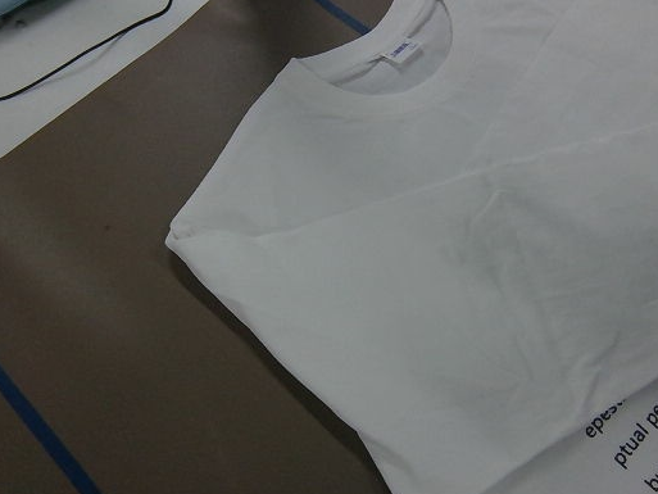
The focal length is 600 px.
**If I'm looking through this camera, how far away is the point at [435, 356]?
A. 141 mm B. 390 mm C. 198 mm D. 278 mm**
B

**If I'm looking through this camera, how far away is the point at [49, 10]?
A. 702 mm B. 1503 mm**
A

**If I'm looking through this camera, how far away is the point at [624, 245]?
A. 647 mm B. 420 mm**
B

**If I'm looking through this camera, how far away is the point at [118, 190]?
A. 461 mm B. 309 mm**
A

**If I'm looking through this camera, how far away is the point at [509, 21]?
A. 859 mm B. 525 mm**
B

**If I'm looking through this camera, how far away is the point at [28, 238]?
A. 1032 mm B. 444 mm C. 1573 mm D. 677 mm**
B

